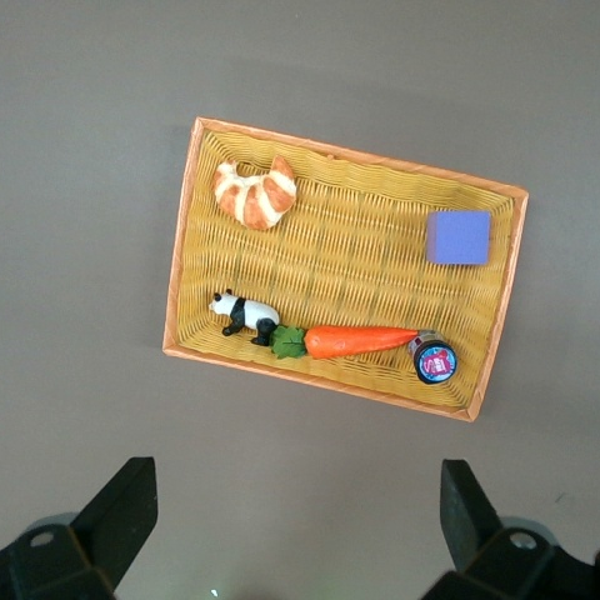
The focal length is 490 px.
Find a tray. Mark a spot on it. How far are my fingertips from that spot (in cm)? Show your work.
Where the fingertips would meet: at (298, 488), depth ≈ 16.4 cm
Tray: at (343, 261), depth ≈ 63.3 cm
Forward = object depth − fingertip depth = 63.3 − 16.4 = 46.9 cm
Right of the fingertips ≈ 2.9 cm
Down from the fingertips ≈ -11.9 cm
Distance = √(forward² + right² + down²) = √(46.9² + 2.9² + (-11.9)²) = 48.5 cm
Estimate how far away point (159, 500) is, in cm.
68.7
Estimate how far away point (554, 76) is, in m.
0.60
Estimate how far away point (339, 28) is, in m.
0.60
